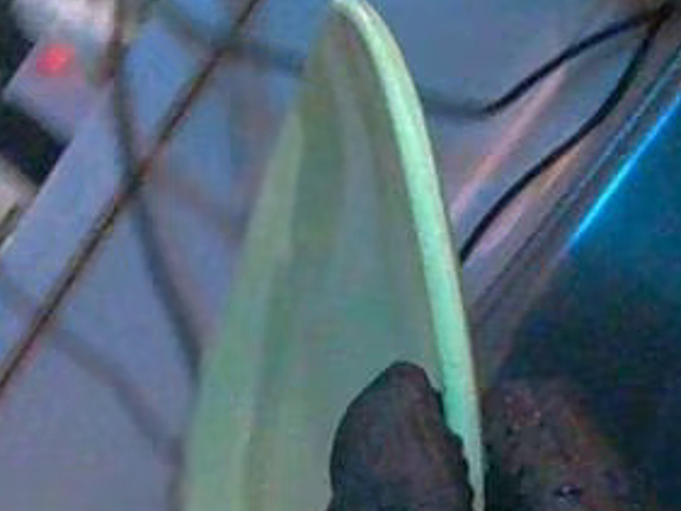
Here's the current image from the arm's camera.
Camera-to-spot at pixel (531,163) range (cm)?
58.4 centimetres.
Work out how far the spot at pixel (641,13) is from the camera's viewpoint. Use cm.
55.7 centimetres.
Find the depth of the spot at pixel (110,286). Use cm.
60.4 centimetres.
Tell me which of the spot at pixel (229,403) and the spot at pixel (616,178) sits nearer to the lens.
The spot at pixel (229,403).
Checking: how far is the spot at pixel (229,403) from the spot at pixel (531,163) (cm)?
38.6 centimetres.
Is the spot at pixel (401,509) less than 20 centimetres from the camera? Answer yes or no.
Yes.
